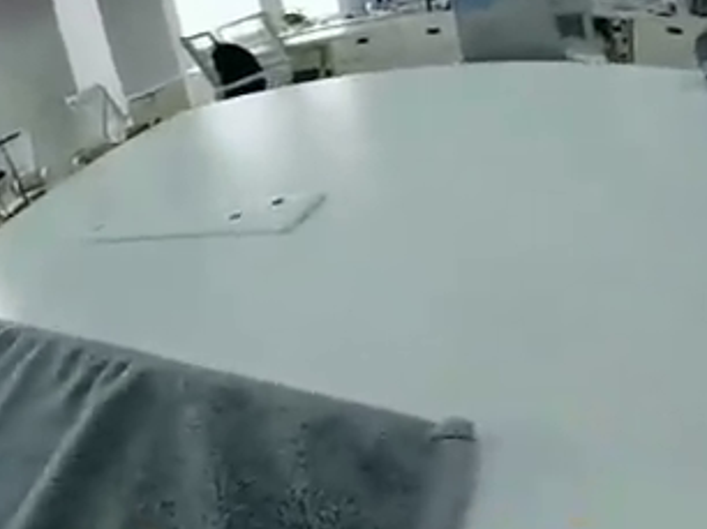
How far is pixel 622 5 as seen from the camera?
2.166m

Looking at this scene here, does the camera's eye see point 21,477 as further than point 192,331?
No

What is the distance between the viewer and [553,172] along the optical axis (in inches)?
12.38

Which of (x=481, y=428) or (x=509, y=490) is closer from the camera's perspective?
(x=509, y=490)

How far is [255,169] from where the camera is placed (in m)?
0.465

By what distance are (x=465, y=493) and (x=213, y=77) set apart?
255.1cm

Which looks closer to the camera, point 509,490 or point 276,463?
point 509,490

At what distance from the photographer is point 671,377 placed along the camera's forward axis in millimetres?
145

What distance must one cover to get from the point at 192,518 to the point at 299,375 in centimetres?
7.3

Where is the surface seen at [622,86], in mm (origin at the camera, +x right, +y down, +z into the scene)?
(323, -238, 517)

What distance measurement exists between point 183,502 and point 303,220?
0.211 metres

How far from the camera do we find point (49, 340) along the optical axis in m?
0.281

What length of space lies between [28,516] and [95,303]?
176 mm

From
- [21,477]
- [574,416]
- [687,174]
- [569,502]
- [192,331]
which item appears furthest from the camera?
[687,174]

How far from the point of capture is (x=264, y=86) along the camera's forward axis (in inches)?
96.91

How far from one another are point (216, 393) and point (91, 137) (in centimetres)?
346.2

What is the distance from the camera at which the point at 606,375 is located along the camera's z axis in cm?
15.5

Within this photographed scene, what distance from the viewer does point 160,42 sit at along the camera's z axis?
4.121 m

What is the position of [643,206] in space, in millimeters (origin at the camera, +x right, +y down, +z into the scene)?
(168, -40, 251)

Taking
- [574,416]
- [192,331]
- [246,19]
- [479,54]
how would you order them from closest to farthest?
1. [574,416]
2. [192,331]
3. [479,54]
4. [246,19]

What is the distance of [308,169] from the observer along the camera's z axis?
42.2cm

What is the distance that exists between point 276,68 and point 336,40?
409 millimetres

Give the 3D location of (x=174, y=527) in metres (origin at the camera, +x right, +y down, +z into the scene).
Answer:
(-0.064, 0.086, 0.141)
